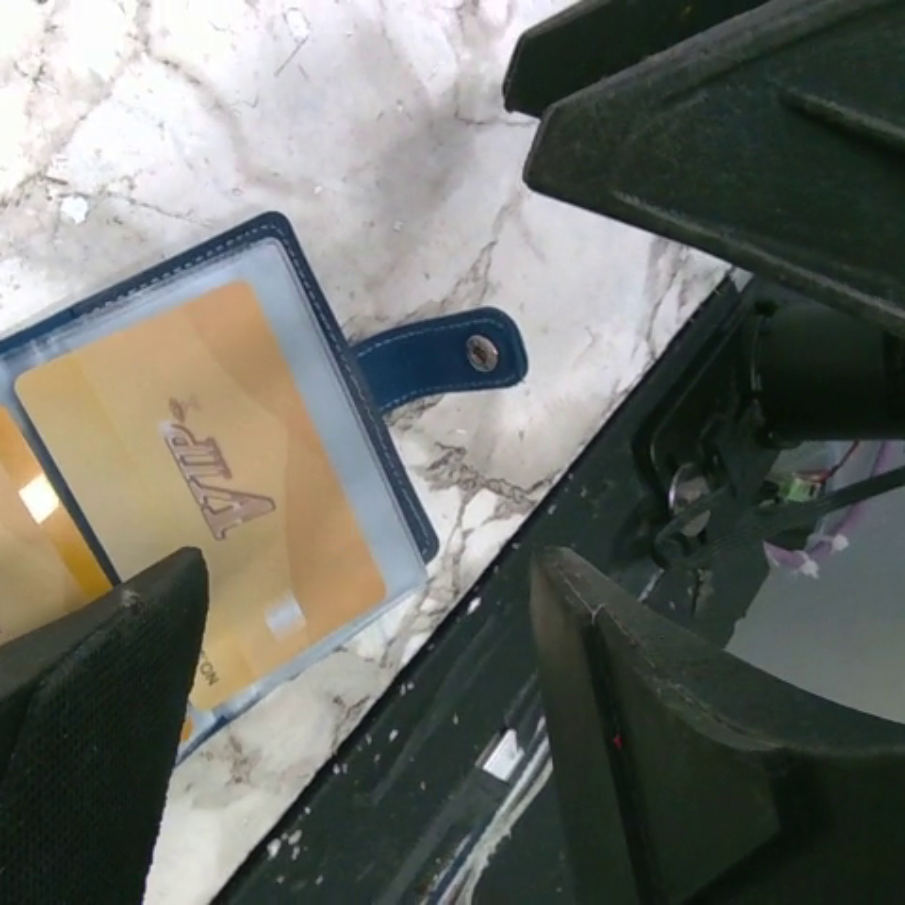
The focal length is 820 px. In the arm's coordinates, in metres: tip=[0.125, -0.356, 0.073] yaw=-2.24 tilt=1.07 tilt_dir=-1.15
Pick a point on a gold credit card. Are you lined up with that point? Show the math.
Gold credit card: at (168, 415)
Where the gripper would land if lowered vertically: (235, 545)
Error right in the image ≈ -0.016 m
Error up in the image ≈ 0.028 m
Image right, in the arm's axes = (cos(yaw), sin(yaw)) = (cos(-2.24), sin(-2.24)) = (-0.620, -0.784)
Image up, in the arm's axes = (-sin(yaw), cos(yaw)) = (0.784, -0.620)
Move = error right × image right + error up × image up = -0.016 × (-0.620, -0.784) + 0.028 × (0.784, -0.620) = (0.032, -0.005) m
New position = tip + move = (0.125, -0.356) + (0.032, -0.005) = (0.157, -0.361) m
Length of the move = √(0.032² + (-0.005)²) = 0.032 m
Lined up (within 0.02 m)? 0.032 ≥ 0.02, so no
